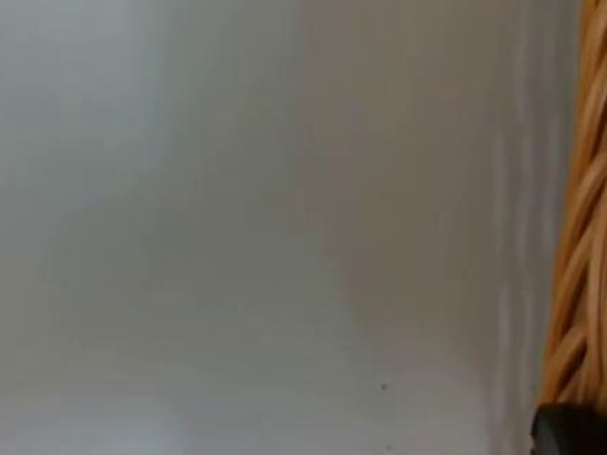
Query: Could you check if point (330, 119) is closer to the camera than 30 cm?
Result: Yes
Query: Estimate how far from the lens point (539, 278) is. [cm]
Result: 13.9
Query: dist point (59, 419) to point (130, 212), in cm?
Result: 3.0
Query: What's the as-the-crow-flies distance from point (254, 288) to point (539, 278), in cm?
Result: 4.8
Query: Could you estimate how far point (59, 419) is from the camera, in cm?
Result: 11.5
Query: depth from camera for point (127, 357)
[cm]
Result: 11.8
